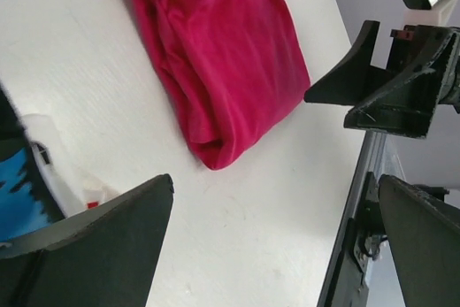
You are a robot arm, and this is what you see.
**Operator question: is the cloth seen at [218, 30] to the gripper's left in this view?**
yes

